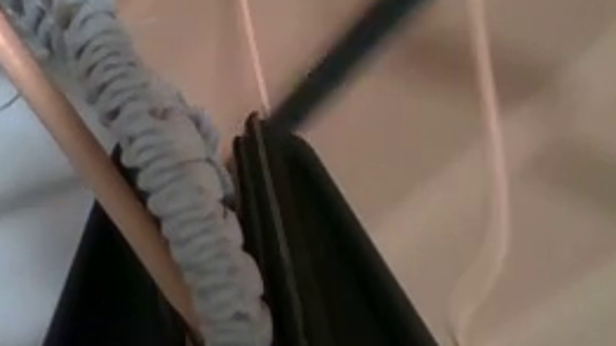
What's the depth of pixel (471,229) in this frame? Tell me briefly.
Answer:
Measured from the camera, pixel (471,229) is 691 millimeters away.
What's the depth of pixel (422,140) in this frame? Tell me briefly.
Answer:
Measured from the camera, pixel (422,140) is 631 millimeters away.
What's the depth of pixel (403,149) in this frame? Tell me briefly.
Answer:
Measured from the camera, pixel (403,149) is 637 millimeters away.
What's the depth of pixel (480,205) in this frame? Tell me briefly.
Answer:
Measured from the camera, pixel (480,205) is 673 millimeters away.
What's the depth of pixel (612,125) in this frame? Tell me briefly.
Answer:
Measured from the camera, pixel (612,125) is 613 millimeters away.
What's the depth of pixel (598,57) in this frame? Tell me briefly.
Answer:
Measured from the camera, pixel (598,57) is 573 millimeters away.
